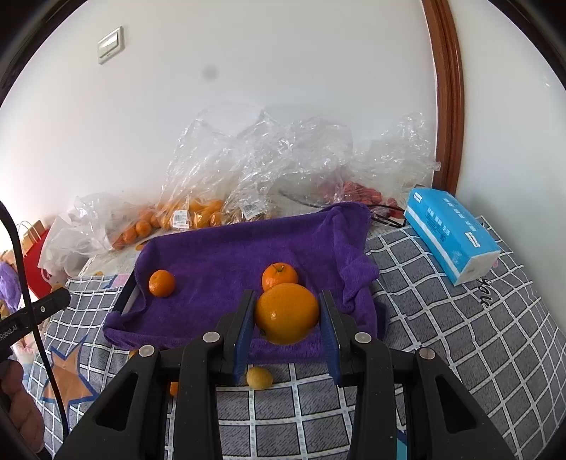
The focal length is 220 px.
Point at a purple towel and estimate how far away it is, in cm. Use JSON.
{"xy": [213, 264], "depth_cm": 32.0}
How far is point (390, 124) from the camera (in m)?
0.406
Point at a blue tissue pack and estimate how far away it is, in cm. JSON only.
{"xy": [462, 246], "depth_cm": 19.7}
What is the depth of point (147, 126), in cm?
37.7
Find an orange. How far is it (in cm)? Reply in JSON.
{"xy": [286, 313], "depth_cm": 9.9}
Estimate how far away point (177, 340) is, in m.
0.184
